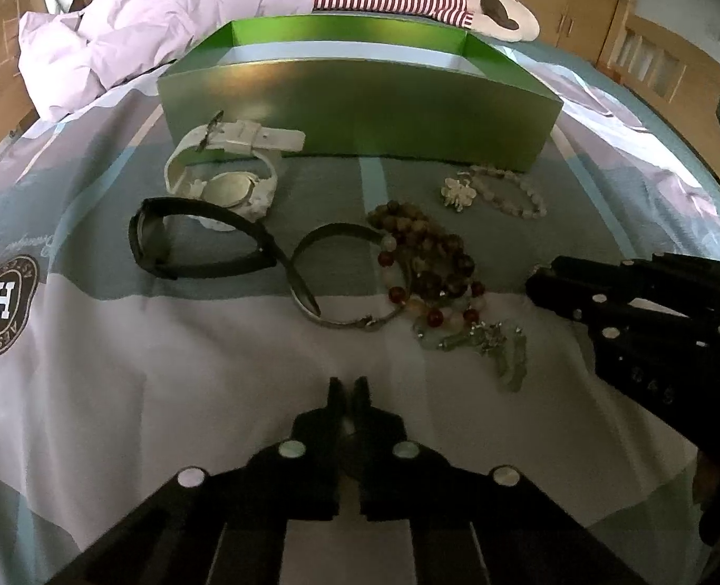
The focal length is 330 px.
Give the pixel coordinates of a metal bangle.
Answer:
(339, 281)

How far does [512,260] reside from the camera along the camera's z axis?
0.568ft

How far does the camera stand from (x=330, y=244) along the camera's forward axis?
0.543ft

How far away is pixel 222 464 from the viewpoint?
103 mm

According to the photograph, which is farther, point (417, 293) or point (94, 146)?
point (94, 146)

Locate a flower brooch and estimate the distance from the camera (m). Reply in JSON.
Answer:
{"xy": [459, 194], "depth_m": 0.186}

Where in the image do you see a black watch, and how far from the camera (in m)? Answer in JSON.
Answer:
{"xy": [186, 244], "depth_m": 0.157}

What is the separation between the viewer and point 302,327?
0.139 metres

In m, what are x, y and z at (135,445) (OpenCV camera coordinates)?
(-0.093, 0.063, 0.100)

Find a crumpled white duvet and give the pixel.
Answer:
(134, 32)

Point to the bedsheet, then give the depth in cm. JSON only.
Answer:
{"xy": [134, 365], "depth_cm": 11.8}

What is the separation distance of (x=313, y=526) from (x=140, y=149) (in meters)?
0.288

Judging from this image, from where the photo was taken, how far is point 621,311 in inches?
3.83

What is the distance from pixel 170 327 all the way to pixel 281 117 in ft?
0.456

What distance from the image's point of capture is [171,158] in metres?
0.133

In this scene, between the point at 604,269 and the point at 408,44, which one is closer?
the point at 604,269

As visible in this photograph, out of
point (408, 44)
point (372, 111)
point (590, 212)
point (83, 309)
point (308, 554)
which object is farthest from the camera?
point (408, 44)

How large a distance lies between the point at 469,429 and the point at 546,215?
0.166 meters

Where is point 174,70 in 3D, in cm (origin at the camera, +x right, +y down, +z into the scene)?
(-12.1, -15.0, 15.1)

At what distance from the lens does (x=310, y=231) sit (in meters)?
0.166

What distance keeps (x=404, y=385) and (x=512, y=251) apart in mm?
108

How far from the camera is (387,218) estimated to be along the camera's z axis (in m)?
0.171

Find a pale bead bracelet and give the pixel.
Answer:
(513, 191)
